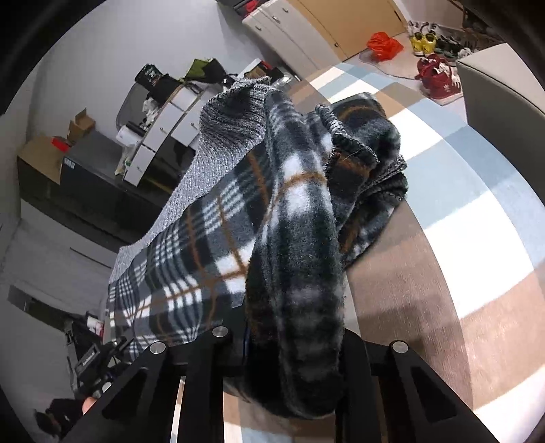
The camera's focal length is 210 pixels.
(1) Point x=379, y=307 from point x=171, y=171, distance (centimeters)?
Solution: 199.5
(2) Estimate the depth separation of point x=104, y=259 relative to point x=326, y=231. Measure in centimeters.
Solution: 195.8
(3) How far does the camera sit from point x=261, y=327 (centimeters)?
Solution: 7.4
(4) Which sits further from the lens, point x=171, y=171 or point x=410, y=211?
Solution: point x=171, y=171
